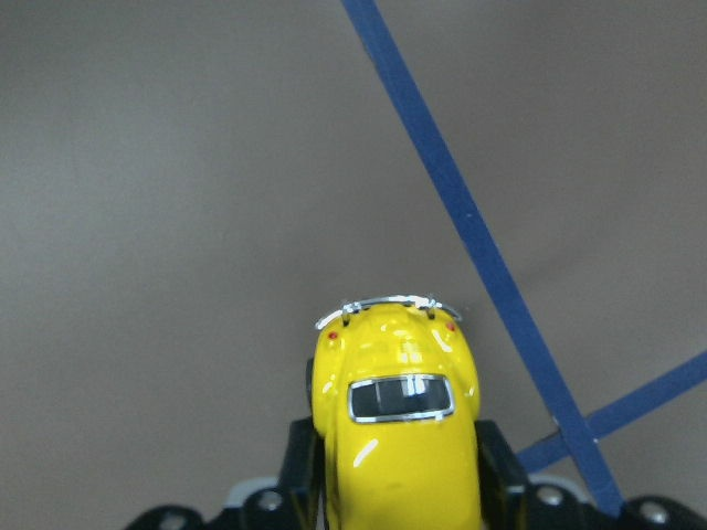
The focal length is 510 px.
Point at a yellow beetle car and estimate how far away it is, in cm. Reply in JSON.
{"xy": [393, 385], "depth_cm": 13.2}
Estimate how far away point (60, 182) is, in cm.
17.3
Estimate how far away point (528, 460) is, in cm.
18.7
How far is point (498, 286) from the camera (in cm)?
18.3
